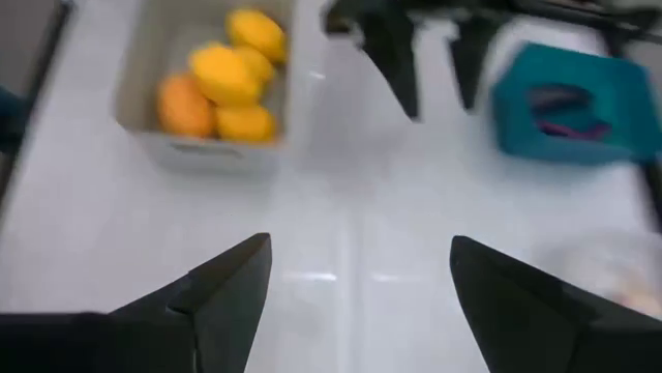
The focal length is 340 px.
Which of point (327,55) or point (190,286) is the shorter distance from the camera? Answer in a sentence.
Point (190,286) is closest.
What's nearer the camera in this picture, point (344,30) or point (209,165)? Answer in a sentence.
It looks like point (344,30) is nearer.
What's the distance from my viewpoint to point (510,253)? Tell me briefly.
373 millimetres.
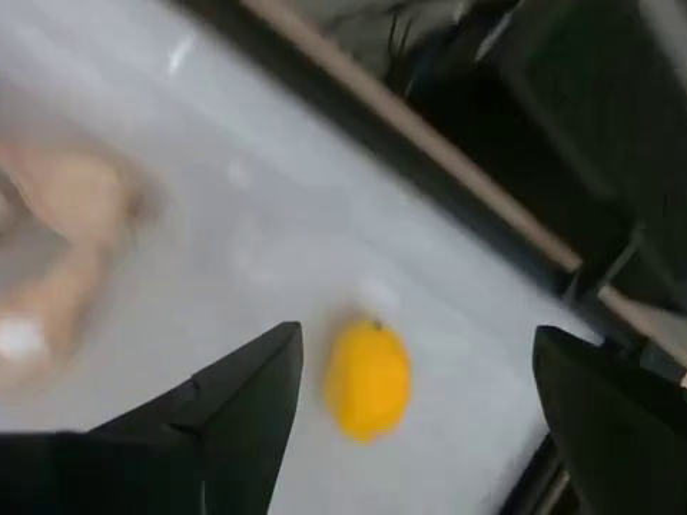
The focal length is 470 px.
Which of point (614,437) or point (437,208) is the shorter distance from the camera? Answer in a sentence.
Point (614,437) is closest.
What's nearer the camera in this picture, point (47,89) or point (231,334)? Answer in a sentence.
It looks like point (47,89) is nearer.
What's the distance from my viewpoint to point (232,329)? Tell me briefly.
267 millimetres.
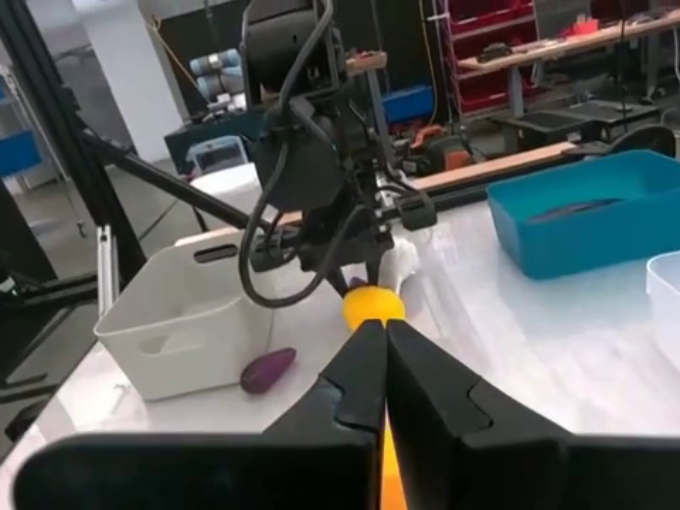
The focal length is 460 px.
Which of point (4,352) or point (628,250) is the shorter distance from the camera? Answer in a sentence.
Point (628,250) is closest.
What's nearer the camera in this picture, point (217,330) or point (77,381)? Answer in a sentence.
It looks like point (217,330) is nearer.
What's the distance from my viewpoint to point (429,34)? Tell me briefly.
3746 millimetres.
